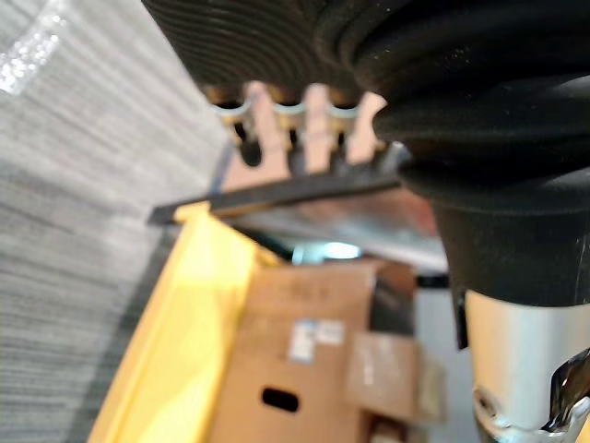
What's the depth of the spot at pixel (123, 155) in this frame in inches?
=> 23.7in or so.
What's the depth of the spot at pixel (170, 152) in this frame in inches?
=> 27.0in or so.
What's the depth of the spot at pixel (205, 154) in this frame in inches?
=> 30.1in or so.
What's the depth of the spot at pixel (149, 88) in this frame in inches?
=> 25.6in or so.
What's the depth of the spot at pixel (189, 335) in this frame in inches?
=> 18.6in or so.
What's the depth of the spot at pixel (181, 263) in this frame in inches?
=> 18.7in or so.
Tell me the distance from the viewpoint to the spot at pixel (199, 229). [inches]
=> Roughly 19.9in from the viewpoint.
dist the spot at pixel (181, 263) to the spot at pixel (123, 155) in inches?
=> ~12.2in
